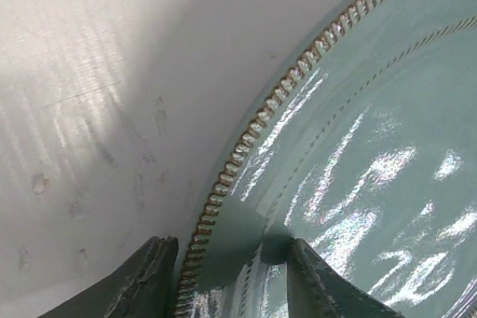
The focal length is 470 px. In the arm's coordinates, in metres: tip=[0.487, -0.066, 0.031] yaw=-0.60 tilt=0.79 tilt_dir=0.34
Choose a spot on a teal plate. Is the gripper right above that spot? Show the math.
Teal plate: pixel (421, 148)
Where the gripper would land: (233, 262)
Error right in the image ~ 0.071 m
Error up in the image ~ 0.033 m
Image right, in the arm's axes = (cos(yaw), sin(yaw)) = (cos(-0.60), sin(-0.60)) = (0.825, -0.565)
Image up, in the arm's axes = (-sin(yaw), cos(yaw)) = (0.565, 0.825)
Move = error right * image right + error up * image up = 0.071 * (0.825, -0.565) + 0.033 * (0.565, 0.825) = (0.077, -0.013) m
Goal = tip + move = (0.487, -0.066) + (0.077, -0.013) = (0.564, -0.079) m
Distance to move = sqrt(0.077**2 + (-0.013)**2) = 0.078 m
Lined up (within 0.02 m)? 0.078 >= 0.02, so no
